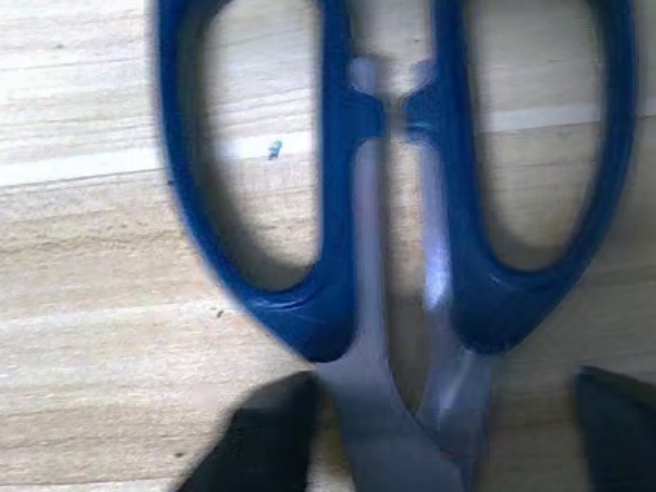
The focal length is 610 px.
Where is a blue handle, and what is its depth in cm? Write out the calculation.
Location: (314, 315)
Edge pixels: (169, 165), (353, 161)
Apparent span = √((353 − 169)² + (165 − 161)²) = 184 px
True span ≈ 3.3 cm
Depth = focal length × true span ÷ apparent span = 610 × 3.3 ÷ 184 = 10.9 cm
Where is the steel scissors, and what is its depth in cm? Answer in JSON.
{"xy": [412, 461], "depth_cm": 9.9}
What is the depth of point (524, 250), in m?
0.109
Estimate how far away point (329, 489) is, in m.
0.106
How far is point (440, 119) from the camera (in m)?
0.105
